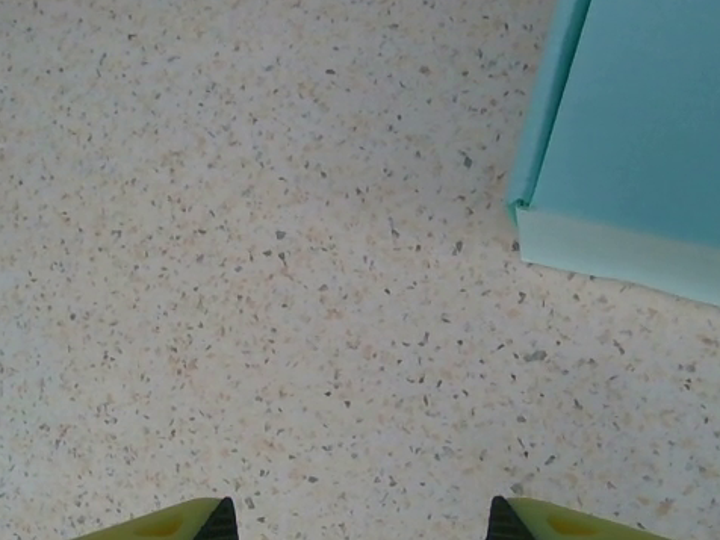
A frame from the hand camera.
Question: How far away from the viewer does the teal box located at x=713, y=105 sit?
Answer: around 155mm

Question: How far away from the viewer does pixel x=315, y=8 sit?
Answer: around 256mm

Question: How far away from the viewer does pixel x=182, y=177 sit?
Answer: around 262mm

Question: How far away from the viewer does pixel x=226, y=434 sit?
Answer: around 231mm

